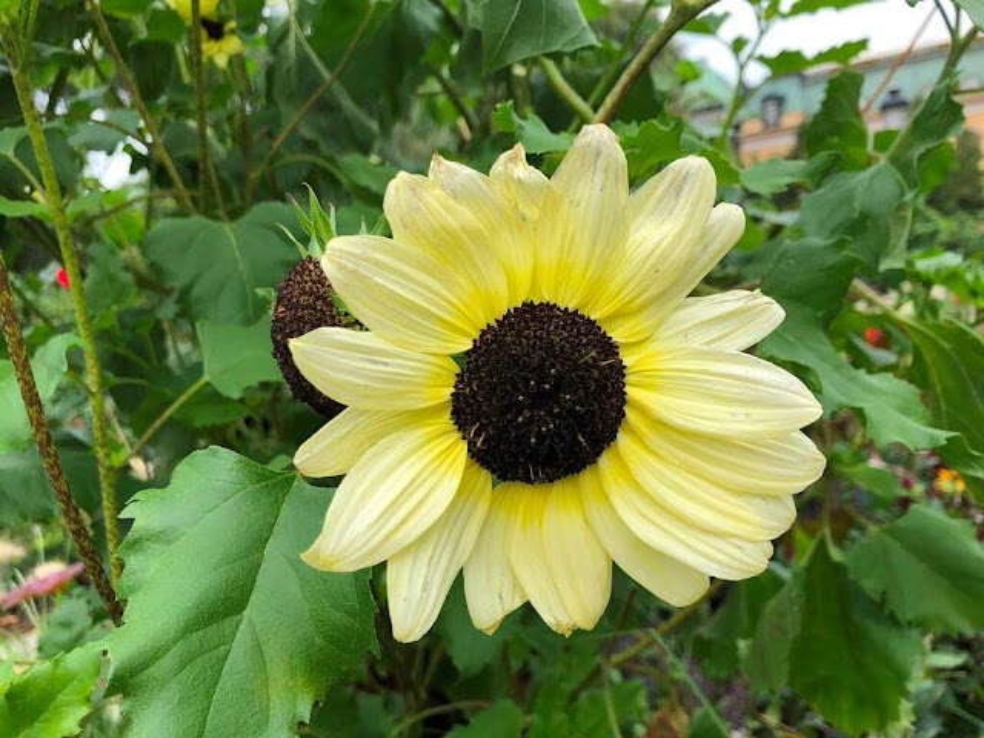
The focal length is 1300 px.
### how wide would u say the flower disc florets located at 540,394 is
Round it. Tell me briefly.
Around 5 centimetres across.

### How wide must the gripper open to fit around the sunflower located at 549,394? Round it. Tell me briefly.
Around 14 centimetres across.

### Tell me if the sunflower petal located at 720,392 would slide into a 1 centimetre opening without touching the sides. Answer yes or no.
no

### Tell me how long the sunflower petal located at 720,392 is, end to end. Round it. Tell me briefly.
It measures roughly 5 centimetres.

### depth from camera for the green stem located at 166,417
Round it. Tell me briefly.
Its depth is about 42 centimetres.

